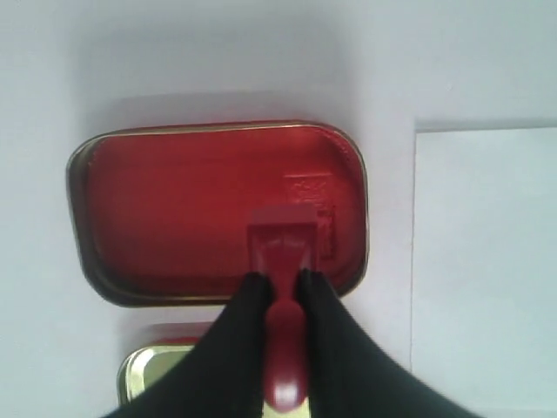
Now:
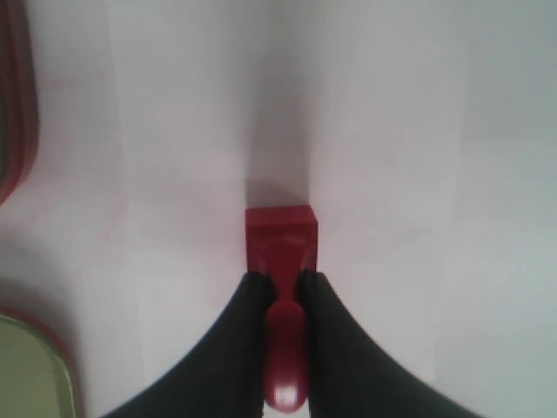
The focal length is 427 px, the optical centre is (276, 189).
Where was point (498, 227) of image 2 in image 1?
out of view
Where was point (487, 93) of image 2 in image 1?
out of view
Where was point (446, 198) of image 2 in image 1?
out of view
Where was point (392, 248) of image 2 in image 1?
out of view
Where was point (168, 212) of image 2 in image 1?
[448, 286]
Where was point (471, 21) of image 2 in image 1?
out of view
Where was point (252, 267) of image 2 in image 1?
on the gripper
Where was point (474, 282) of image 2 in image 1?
out of view
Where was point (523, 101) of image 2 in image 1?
out of view
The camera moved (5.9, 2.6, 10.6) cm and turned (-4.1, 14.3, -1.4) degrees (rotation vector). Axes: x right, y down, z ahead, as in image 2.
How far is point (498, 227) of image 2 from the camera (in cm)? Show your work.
In image 1: out of view, so can't triangulate
Depth by eye ≈ 13.6 cm
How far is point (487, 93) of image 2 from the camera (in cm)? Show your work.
In image 1: out of view, so can't triangulate
Depth by eye ≈ 12.4 cm
